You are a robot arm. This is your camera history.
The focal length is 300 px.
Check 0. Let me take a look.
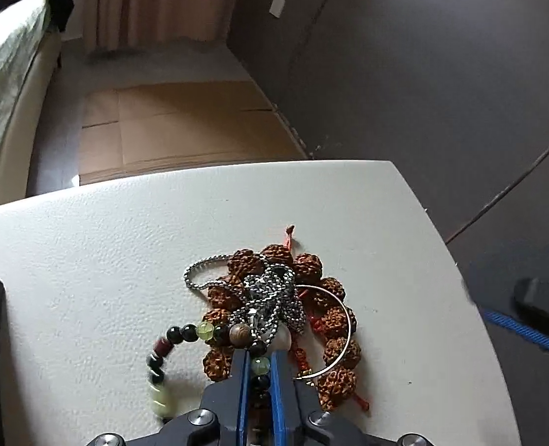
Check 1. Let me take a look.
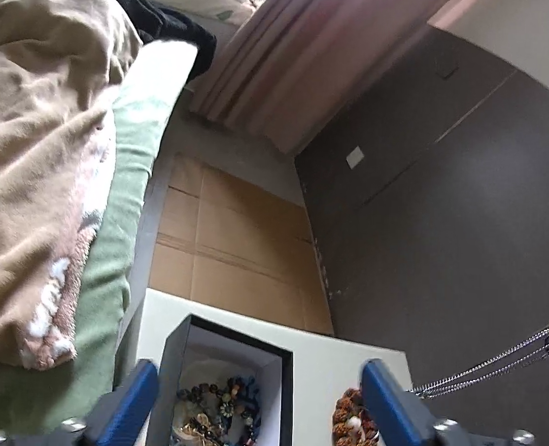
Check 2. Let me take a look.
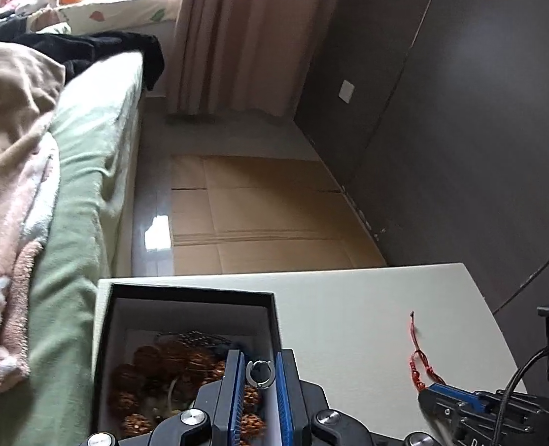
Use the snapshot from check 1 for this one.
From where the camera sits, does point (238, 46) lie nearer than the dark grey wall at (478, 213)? Nope.
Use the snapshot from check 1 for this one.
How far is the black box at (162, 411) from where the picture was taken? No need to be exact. 17 cm.
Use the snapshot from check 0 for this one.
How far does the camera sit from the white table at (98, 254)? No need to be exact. 14 cm.
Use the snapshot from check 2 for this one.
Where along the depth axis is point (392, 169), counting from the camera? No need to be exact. 98 cm.
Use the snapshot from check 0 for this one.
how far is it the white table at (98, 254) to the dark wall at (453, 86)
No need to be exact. 65 cm.
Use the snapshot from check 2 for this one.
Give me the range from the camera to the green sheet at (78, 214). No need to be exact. 29 cm.
